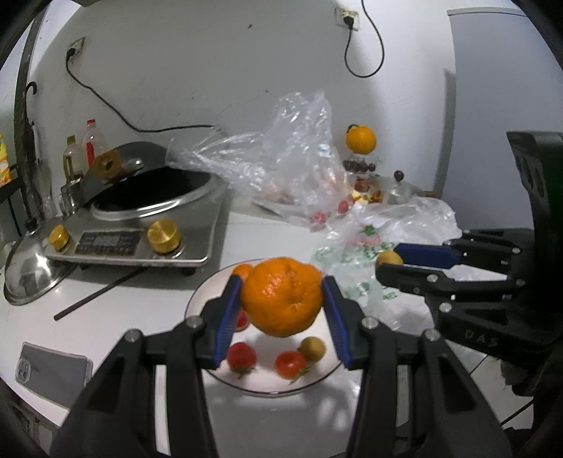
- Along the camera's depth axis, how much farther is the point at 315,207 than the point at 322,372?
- About 265 millimetres
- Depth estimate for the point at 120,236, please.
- About 238 millimetres
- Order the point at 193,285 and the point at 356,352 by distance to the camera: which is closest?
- The point at 356,352
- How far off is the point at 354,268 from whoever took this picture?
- About 309 millimetres
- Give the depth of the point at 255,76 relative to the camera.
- About 534 millimetres
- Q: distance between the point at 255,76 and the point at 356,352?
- About 694 millimetres
